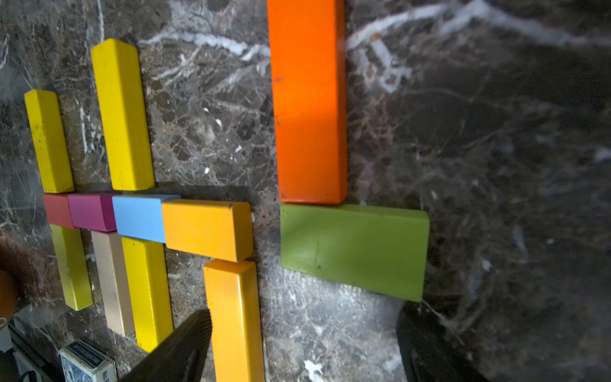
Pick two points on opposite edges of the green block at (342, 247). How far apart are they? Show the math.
Physical span ≈ 6.0 cm
Edge pixels: (281, 241), (426, 257)
Span in pixels = √((426 - 281)² + (257 - 241)²) = 146 px
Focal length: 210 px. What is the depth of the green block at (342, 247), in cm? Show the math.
Depth = focal length × physical span / span in pixels = 210 × 6.0 / 146 = 8.6 cm
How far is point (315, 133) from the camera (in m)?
0.09
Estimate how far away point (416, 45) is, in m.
0.08
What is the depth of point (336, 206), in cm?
9.2
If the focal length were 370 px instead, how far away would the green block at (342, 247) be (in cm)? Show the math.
Depth = focal length × physical span / span in pixels = 370 × 6.0 / 146 = 15.2 cm
